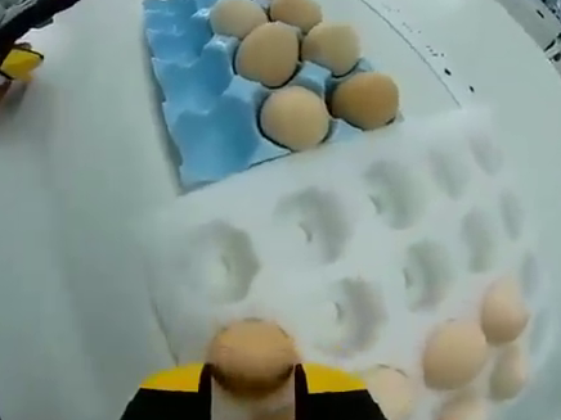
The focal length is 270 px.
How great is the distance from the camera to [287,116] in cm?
14.3

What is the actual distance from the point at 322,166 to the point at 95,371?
20.2cm

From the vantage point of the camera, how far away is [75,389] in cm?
12.3

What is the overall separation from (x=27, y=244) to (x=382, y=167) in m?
0.269

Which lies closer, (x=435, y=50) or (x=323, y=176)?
(x=323, y=176)

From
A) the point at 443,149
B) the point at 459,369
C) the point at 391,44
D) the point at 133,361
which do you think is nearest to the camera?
the point at 459,369

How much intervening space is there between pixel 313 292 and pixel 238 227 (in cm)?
4.9

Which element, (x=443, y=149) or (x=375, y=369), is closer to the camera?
(x=375, y=369)

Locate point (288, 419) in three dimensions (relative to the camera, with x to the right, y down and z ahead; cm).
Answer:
(0.6, 9.6, 9.8)

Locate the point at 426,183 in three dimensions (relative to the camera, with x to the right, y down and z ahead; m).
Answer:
(0.090, -0.019, 0.151)

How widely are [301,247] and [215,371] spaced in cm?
7.2

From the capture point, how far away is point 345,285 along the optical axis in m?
0.130

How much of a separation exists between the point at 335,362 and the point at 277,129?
0.416 feet

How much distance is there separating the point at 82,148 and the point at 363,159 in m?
0.208

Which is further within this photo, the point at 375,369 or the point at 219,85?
the point at 219,85

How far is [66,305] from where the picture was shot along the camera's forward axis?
0.463 feet

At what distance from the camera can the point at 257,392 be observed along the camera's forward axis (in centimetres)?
9.2

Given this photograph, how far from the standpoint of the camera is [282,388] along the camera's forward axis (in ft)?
0.312

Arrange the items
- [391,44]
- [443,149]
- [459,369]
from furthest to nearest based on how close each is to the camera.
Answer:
[391,44] → [443,149] → [459,369]

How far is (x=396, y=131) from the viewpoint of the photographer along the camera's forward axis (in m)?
0.156

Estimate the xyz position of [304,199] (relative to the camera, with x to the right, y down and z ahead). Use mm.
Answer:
(12, -5, 141)

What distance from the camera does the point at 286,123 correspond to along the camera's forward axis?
0.472 feet

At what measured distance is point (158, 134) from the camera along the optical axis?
180 millimetres
